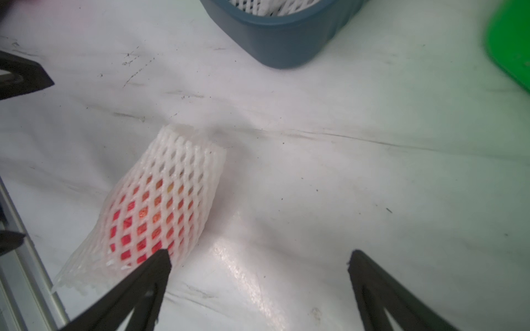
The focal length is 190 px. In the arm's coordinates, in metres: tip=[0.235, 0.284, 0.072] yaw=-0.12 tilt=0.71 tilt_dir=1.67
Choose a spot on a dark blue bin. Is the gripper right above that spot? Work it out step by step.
Dark blue bin: at (282, 40)
Where the gripper would land: (273, 241)
Offset right in the image ≈ 0.013 m
Offset up in the image ≈ 0.136 m
Image right, in the arm's axes = (cos(yaw), sin(yaw)) = (cos(-0.12), sin(-0.12)) = (0.993, -0.120)
Image up, in the arm's axes = (-sin(yaw), cos(yaw)) = (0.120, 0.993)
Move = offset right × image right + offset up × image up = 0.013 × (0.993, -0.120) + 0.136 × (0.120, 0.993) = (0.029, 0.133) m
Goal = tip + move = (0.235, 0.284) + (0.029, 0.133) = (0.264, 0.417) m
Length of the move = √(0.029² + 0.133²) = 0.136 m
Lined up (within 0.02 m)? 0.136 ≥ 0.02, so no
